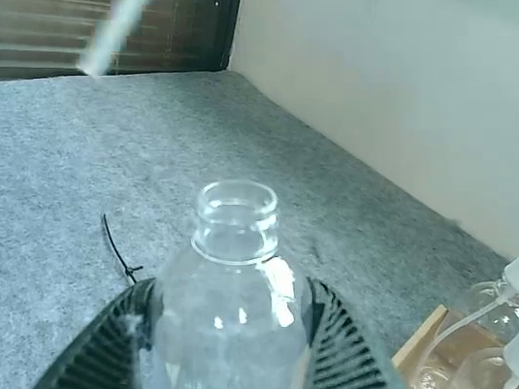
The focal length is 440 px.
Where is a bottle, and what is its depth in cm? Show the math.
Position in the image: (231, 304)
Opposite edges: (151, 309), (310, 309)
Apparent size = 310 - 151 = 159 px
True size: about 4.1 cm
Depth = focal length * true size / apparent size = 440 * 4.1 / 159 = 11.3 cm
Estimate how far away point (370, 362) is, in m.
0.090
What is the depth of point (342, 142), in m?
0.589
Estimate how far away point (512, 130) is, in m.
0.424
